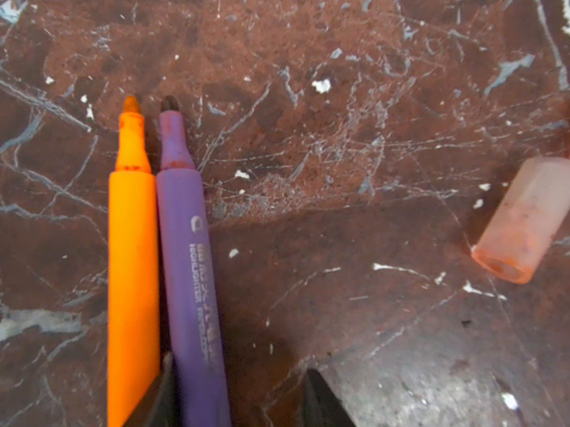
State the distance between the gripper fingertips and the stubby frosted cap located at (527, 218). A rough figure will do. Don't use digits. ten centimetres
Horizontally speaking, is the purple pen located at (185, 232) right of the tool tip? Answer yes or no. no
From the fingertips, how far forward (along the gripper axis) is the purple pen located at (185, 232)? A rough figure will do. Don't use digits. two centimetres
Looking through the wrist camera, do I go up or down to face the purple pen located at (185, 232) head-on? up
